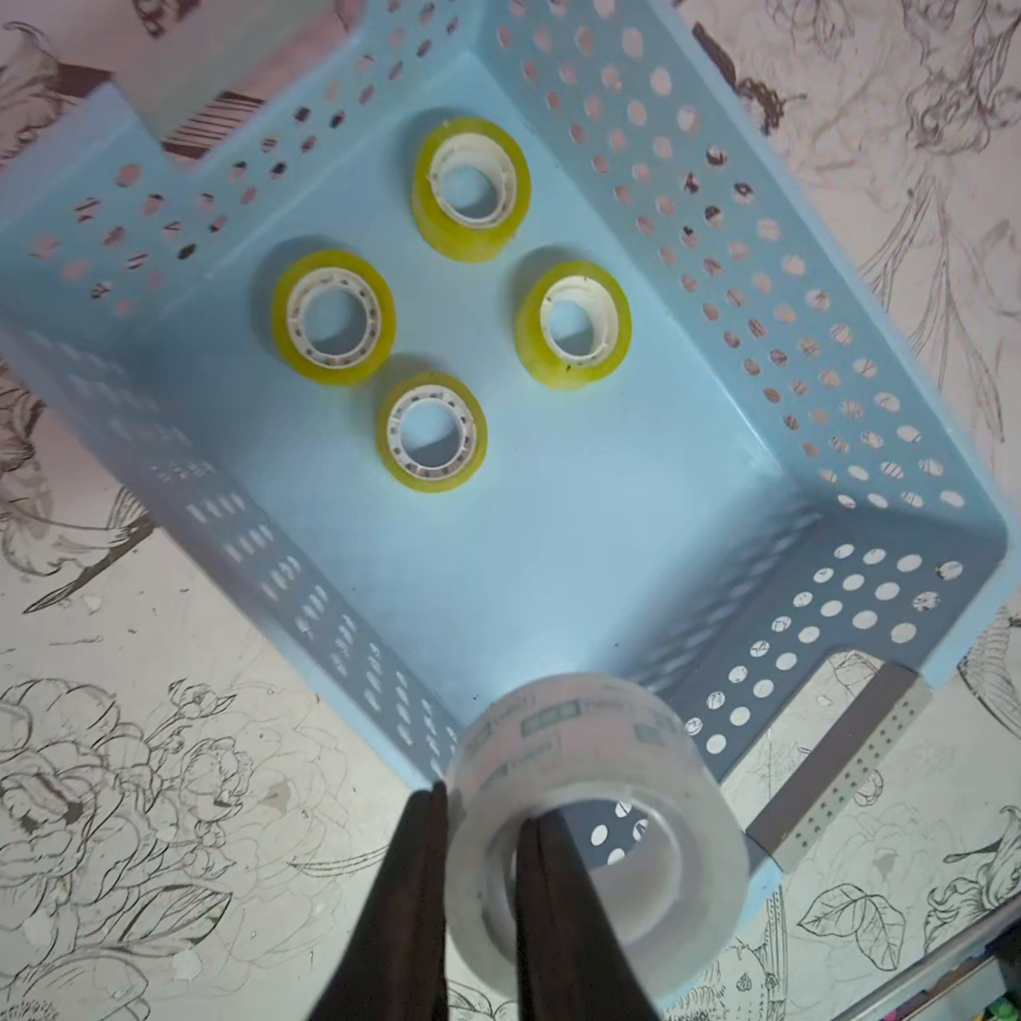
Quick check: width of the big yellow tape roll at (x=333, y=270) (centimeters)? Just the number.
4.7
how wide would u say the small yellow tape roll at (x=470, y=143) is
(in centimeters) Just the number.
4.7
